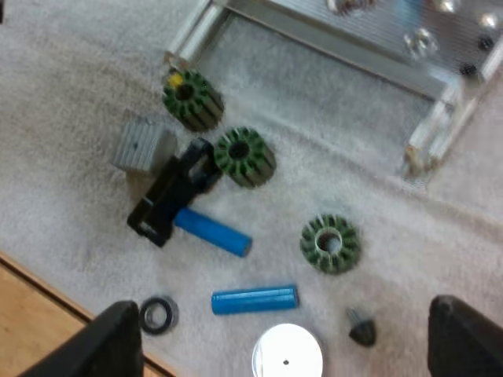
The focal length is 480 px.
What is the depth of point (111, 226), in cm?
40.9
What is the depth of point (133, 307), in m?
0.097
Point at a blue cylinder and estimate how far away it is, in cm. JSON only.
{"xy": [275, 298], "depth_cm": 34.7}
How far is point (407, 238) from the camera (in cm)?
34.8
